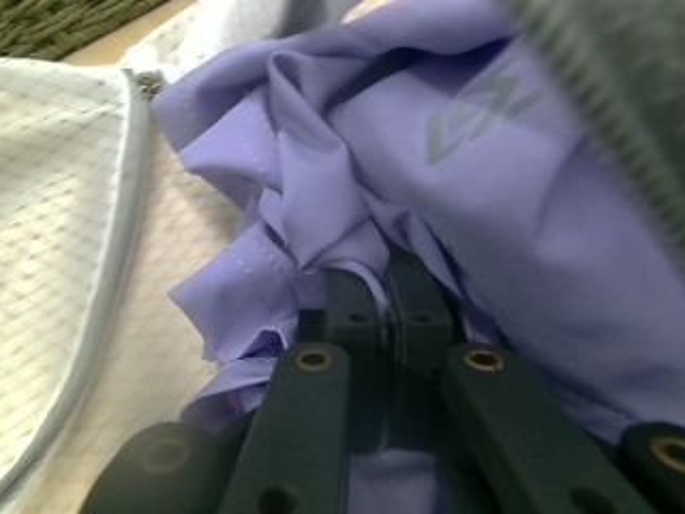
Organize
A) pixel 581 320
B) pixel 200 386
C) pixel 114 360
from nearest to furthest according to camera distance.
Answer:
1. pixel 581 320
2. pixel 200 386
3. pixel 114 360

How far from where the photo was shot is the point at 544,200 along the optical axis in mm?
82

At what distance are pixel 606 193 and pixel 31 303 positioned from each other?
155 mm

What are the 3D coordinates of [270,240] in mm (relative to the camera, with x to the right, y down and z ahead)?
(-16, -4, 102)

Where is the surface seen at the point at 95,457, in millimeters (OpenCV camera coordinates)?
(-61, 50, 113)

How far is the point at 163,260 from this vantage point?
14.0 cm

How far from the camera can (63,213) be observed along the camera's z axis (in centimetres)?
15.4

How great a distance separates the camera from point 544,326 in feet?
0.270

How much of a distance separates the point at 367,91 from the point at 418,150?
2.4cm

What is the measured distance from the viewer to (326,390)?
2.51 inches

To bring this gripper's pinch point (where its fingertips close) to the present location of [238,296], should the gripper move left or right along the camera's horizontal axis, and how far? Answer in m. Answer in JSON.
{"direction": "left", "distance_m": 0.027}

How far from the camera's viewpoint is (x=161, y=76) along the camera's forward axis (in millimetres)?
183

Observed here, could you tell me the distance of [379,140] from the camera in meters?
0.097

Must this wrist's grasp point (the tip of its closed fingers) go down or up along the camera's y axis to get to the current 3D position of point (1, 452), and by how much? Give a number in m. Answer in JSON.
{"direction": "down", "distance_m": 0.045}

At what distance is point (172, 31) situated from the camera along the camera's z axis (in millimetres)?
200

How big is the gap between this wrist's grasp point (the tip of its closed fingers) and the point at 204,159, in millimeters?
50

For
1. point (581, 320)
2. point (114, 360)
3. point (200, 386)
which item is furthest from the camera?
point (114, 360)

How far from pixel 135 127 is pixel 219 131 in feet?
0.217

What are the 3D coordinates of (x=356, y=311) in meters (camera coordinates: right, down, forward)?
(0.002, 0.010, 0.082)

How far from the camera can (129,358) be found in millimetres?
125

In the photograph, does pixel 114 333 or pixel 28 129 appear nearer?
pixel 114 333

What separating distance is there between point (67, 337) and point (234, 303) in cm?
6.7

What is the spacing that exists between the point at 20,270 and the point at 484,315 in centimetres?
14.2

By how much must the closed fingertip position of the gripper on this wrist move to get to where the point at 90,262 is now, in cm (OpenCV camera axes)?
(-8.5, -0.5, 3.1)

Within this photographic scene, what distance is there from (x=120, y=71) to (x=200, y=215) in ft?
0.230

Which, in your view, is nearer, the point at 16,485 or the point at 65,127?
the point at 16,485

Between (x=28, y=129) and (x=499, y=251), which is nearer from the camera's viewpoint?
(x=499, y=251)
